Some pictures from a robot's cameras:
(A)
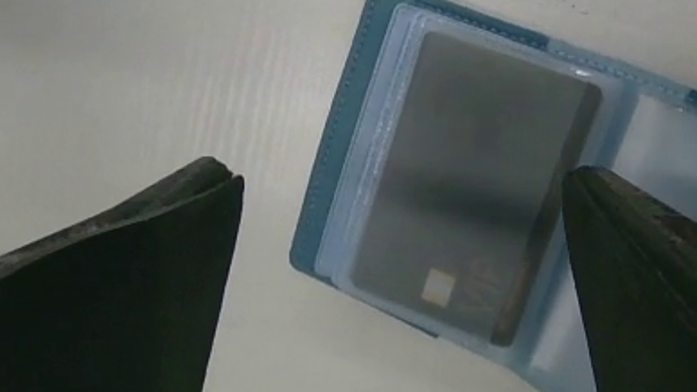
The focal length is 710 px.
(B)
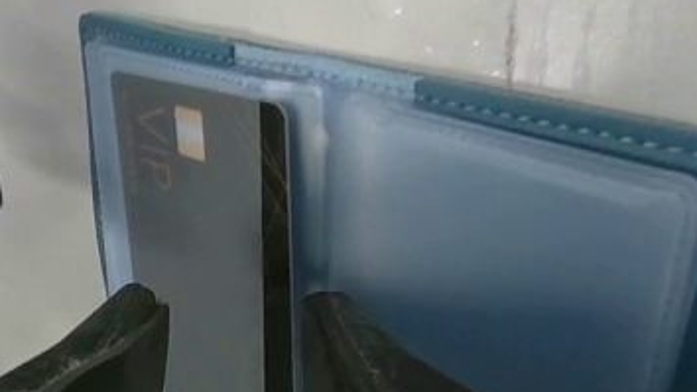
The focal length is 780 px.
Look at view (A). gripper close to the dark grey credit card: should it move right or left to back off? left
